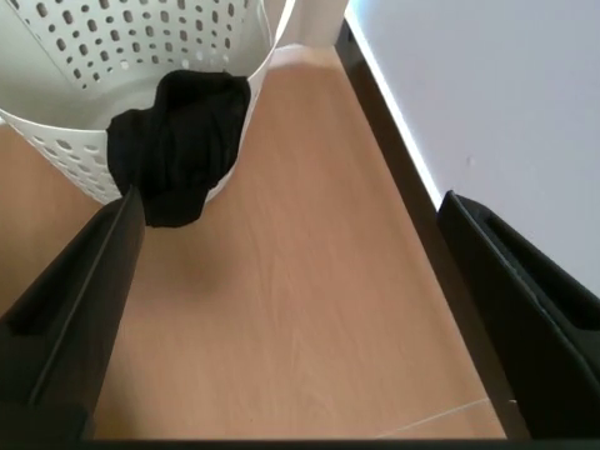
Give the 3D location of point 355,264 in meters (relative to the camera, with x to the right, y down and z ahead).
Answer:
(0.102, 0.073, 0.769)

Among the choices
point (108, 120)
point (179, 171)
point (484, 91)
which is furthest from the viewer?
point (108, 120)

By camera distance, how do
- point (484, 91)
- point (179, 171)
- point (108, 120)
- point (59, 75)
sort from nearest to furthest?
point (179, 171)
point (484, 91)
point (59, 75)
point (108, 120)

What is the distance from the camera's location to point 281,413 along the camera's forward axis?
650 millimetres

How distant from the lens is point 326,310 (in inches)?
28.60

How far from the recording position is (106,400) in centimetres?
61.1

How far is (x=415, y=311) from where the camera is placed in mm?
750

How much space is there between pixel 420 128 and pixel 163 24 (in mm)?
497

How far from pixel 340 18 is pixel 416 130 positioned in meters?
0.317

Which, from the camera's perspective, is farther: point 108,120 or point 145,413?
point 108,120

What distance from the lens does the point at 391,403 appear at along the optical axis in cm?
68.1

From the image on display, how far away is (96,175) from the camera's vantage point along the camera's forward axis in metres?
0.553

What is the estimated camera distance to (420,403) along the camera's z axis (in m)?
0.688

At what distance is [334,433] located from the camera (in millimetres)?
643

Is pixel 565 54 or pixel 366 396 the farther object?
pixel 366 396

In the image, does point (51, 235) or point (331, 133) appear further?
point (331, 133)

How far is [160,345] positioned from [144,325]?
0.044 m

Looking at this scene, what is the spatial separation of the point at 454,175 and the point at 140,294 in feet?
1.835

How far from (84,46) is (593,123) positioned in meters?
0.762

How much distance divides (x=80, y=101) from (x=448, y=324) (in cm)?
79.6

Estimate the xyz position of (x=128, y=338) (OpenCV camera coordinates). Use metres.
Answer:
(-0.284, 0.188, 0.654)

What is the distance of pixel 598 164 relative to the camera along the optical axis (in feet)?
1.511

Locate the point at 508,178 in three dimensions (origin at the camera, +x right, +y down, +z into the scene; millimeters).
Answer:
(283, -64, 582)
